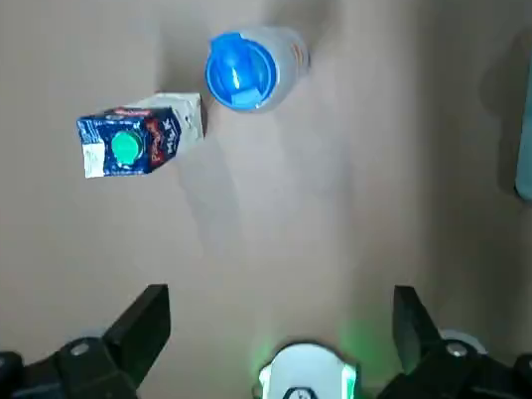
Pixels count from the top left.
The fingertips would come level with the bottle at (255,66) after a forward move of 19.0 cm.
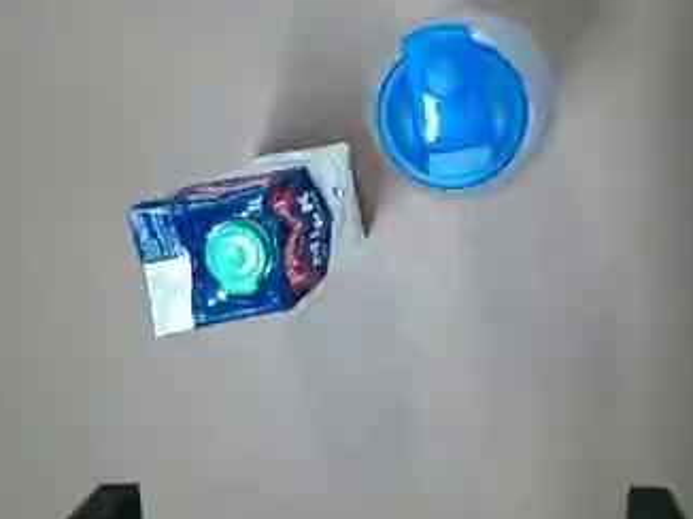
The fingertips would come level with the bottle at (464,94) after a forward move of 18.4 cm.
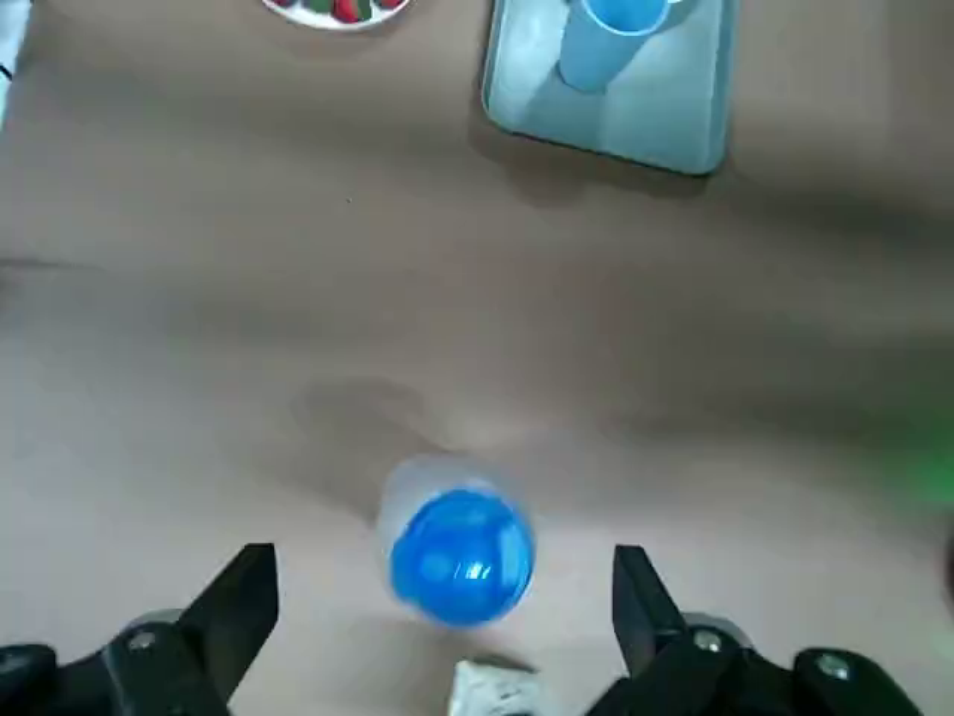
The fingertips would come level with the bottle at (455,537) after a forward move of 10.3 cm.
